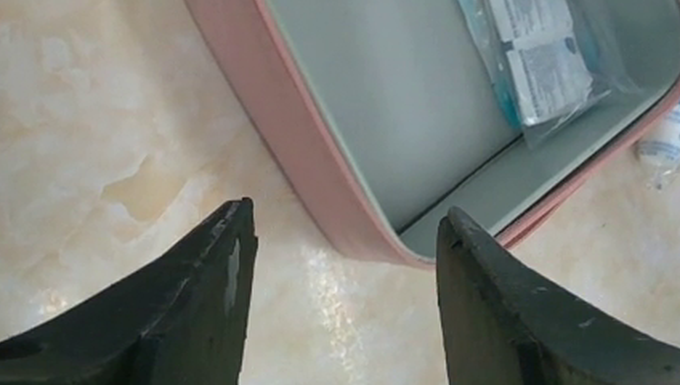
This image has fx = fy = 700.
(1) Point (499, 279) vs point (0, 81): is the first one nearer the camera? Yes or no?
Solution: Yes.
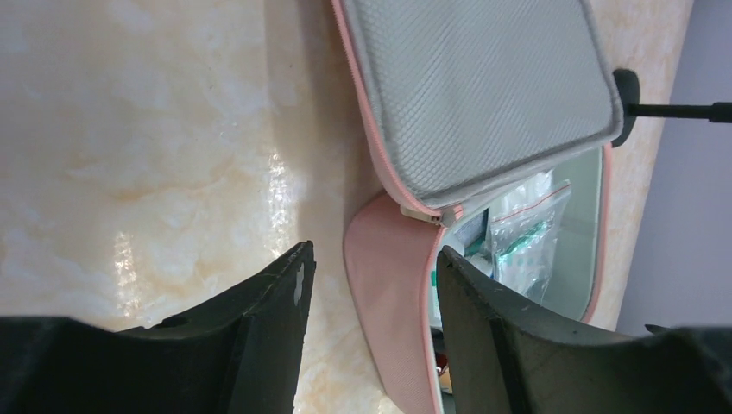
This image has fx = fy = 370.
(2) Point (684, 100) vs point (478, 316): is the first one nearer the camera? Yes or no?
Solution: No.
